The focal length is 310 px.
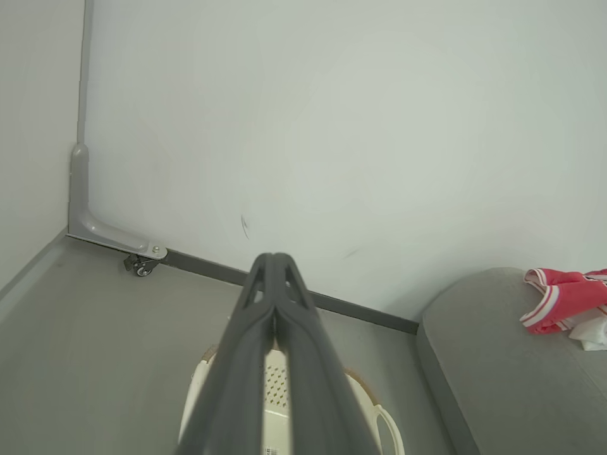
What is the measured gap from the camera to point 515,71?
1.662ft

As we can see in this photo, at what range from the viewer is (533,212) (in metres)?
0.677

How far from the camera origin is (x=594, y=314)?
494 millimetres

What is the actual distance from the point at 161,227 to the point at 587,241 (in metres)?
0.962

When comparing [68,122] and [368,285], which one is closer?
[68,122]

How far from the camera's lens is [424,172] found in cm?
60.7

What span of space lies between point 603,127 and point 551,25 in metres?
0.236

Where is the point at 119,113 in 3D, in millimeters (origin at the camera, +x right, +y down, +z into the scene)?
(-314, -196, 497)

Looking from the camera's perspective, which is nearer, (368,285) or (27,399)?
(27,399)

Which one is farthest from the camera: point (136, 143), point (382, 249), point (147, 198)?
point (382, 249)

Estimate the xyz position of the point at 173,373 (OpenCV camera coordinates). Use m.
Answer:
(-0.219, 0.248, 0.512)

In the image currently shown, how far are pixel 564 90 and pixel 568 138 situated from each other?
97 millimetres

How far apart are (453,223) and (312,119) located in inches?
15.04

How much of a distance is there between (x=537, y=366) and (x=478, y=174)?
1.139 feet

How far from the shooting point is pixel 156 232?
0.651 meters

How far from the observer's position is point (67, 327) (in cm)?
48.2

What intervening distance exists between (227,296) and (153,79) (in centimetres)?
46.0

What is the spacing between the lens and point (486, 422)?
0.558 m

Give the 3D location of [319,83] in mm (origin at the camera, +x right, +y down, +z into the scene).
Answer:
(27, -235, 498)

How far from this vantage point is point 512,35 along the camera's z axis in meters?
0.473

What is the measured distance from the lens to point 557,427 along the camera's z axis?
46.6cm

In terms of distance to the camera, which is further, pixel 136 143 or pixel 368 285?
pixel 368 285

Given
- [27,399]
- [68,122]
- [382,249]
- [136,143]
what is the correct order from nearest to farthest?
[27,399], [68,122], [136,143], [382,249]
